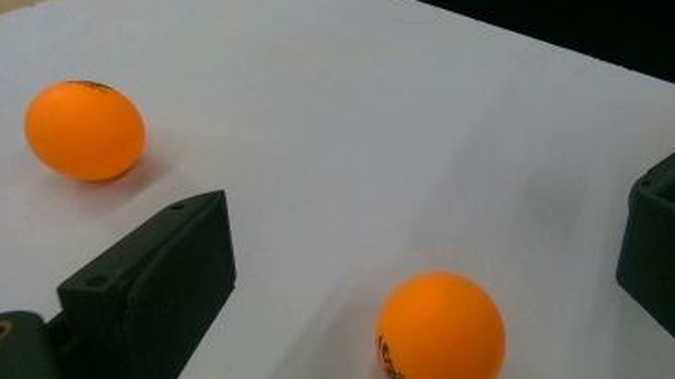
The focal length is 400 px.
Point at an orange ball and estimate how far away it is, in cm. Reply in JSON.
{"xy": [83, 118], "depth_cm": 15.1}
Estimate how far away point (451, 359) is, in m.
0.109
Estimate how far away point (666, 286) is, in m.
0.081
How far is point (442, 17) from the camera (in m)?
0.324
